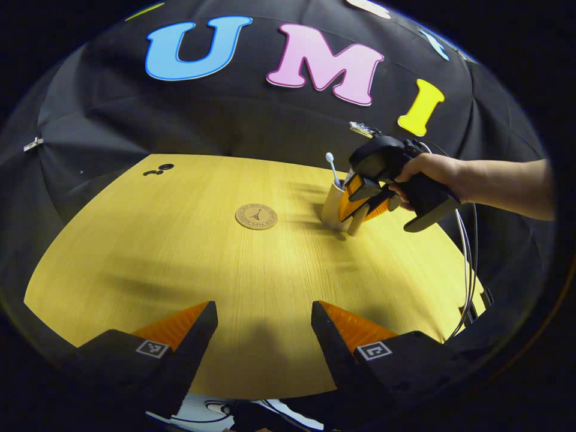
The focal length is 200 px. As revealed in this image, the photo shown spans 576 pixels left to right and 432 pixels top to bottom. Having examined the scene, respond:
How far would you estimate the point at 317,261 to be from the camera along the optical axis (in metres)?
0.329

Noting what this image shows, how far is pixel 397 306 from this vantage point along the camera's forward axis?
26.5 centimetres

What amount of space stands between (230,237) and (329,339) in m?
0.280

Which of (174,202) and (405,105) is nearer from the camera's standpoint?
(174,202)

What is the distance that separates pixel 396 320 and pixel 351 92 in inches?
27.34

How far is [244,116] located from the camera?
523mm

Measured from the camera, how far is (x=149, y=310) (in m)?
0.179

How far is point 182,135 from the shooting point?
1.735 ft

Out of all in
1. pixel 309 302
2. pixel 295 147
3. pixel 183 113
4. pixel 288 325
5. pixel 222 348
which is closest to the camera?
pixel 222 348

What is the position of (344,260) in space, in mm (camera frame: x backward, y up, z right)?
(-340, -94, 108)

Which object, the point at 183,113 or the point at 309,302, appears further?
the point at 183,113

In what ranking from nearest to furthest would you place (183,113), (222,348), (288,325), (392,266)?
1. (222,348)
2. (288,325)
3. (392,266)
4. (183,113)

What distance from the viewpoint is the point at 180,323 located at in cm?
9.3

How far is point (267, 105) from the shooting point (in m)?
0.504

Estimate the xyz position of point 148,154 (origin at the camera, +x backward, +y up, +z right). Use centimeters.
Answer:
(-53.5, 26.4, -50.4)

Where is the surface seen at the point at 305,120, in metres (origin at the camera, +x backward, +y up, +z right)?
(-0.558, 0.356, 0.064)

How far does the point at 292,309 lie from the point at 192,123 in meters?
0.642

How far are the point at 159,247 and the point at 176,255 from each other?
4.2cm

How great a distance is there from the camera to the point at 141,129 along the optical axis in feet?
1.432

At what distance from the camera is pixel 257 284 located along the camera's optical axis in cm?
26.7

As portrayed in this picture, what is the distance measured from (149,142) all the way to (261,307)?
67.6 cm

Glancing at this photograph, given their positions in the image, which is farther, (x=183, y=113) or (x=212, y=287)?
(x=183, y=113)

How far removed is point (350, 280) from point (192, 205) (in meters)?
0.369
